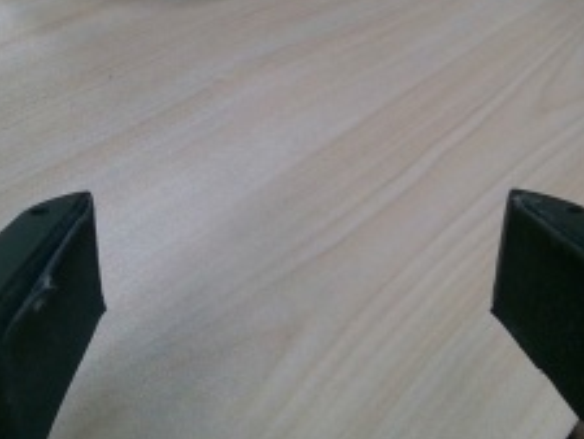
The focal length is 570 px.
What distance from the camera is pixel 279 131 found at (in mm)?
182

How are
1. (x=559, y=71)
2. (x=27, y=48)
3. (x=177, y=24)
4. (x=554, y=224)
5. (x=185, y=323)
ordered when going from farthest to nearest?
(x=559, y=71) → (x=177, y=24) → (x=27, y=48) → (x=185, y=323) → (x=554, y=224)

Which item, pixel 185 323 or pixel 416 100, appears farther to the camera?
pixel 416 100

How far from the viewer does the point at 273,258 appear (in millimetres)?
161

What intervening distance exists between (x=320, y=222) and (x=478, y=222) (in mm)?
56

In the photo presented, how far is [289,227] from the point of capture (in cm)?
16.8

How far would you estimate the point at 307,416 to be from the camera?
145 mm

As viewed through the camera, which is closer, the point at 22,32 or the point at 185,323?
the point at 185,323

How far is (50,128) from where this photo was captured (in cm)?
15.7

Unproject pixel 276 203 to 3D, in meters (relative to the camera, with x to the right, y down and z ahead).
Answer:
(-0.005, -0.005, 0.170)

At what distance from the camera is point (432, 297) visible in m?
0.173

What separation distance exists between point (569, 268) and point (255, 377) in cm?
8.5

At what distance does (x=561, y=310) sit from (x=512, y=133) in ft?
0.471

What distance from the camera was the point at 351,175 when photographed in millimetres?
183

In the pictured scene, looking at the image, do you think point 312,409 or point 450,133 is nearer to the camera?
point 312,409

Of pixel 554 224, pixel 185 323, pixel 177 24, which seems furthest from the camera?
pixel 177 24

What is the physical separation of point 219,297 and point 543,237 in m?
0.087

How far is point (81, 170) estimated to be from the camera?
154 millimetres

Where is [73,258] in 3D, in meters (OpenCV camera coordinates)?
(-0.033, 0.006, 0.084)

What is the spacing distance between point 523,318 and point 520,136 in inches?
5.42

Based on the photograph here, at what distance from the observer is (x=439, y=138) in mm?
203

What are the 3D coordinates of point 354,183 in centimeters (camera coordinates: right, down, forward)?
(1.9, -1.2, 18.2)

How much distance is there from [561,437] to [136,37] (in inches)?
6.91
